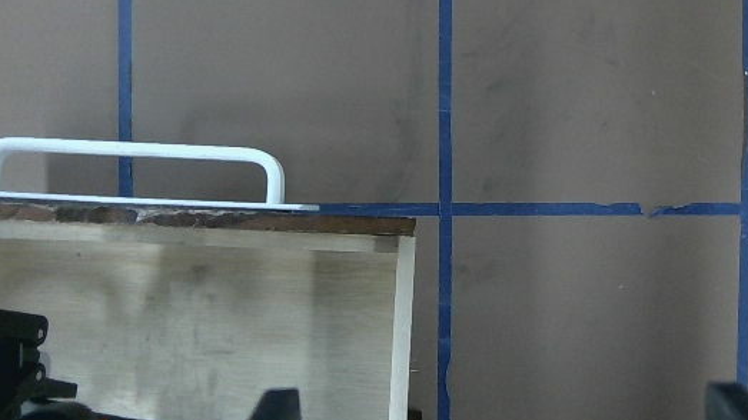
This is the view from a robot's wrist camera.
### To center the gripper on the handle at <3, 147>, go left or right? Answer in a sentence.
To grasp the handle at <3, 147>, the jaws have to slide left.

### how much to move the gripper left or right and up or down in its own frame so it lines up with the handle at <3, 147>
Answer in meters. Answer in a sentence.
To line the gripper up with the handle at <3, 147> in its own frame, it should move 0.258 meters to the left and 0.044 meters up.

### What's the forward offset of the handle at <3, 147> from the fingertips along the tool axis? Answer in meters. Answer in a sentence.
The gripper's remaining advance to be level with the handle at <3, 147> is 0.209 meters.

